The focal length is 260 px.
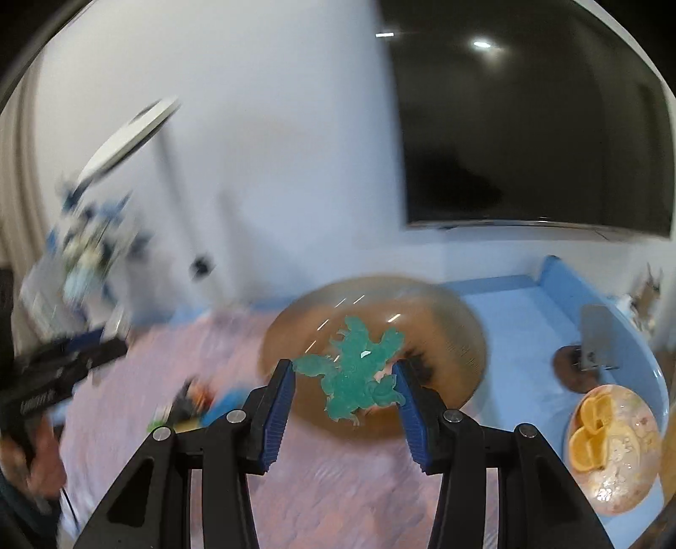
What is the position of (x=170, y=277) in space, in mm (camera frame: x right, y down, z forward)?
(-398, -47, 519)

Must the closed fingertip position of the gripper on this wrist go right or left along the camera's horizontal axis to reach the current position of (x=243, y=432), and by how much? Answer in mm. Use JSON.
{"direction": "left", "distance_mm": 31}

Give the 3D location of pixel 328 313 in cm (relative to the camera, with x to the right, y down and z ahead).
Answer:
(-1.9, 2.4, 39.7)

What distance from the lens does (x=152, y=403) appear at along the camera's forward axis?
32.2cm

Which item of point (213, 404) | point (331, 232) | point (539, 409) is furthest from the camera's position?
point (331, 232)

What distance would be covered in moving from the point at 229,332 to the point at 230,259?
0.160 metres

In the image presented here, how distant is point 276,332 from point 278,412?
26.1 cm

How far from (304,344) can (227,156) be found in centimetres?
35.2

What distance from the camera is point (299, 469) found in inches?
9.32

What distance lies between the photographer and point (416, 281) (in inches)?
15.07

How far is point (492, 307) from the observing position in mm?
426

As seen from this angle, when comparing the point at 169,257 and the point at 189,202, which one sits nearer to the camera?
the point at 189,202

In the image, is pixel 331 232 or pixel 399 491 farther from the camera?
pixel 331 232

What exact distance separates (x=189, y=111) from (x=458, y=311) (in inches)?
22.14

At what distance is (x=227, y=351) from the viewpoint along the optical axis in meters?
0.399

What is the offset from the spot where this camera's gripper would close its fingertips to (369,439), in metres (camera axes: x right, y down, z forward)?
(0.026, 0.091, 0.080)

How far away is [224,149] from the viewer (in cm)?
37.5

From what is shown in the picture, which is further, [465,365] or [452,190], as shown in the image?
[452,190]

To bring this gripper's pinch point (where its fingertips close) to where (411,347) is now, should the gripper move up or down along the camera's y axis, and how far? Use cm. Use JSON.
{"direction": "down", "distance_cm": 3.3}

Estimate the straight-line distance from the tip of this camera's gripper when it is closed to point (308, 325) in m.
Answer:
0.257

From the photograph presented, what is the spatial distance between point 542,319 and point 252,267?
57.6cm

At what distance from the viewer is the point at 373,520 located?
0.587ft

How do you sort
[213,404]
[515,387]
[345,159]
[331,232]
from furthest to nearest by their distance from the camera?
[331,232] → [345,159] → [213,404] → [515,387]

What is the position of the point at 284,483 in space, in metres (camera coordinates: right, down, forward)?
(-0.060, 0.199, 0.223)

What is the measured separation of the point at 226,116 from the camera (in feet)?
1.115

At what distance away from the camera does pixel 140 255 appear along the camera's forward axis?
0.485 m

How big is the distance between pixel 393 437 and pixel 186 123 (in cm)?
57.1
